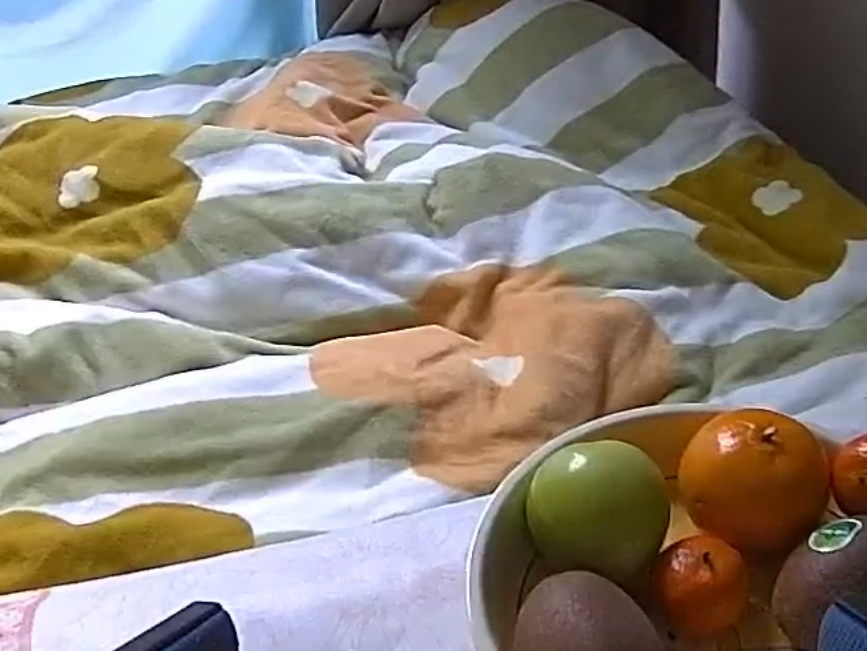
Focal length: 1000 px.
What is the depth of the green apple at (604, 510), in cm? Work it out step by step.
Real span: about 5.5 cm
Opposite edges: (525, 491), (667, 525)
Apparent span = sqrt((667 - 525)^2 + (525 - 491)^2) = 146 px
Depth = focal length * real span / apparent span = 1000 * 5.5 / 146 = 37.7 cm
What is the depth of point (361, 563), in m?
0.400
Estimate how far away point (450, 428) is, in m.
0.712
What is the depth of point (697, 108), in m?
1.079
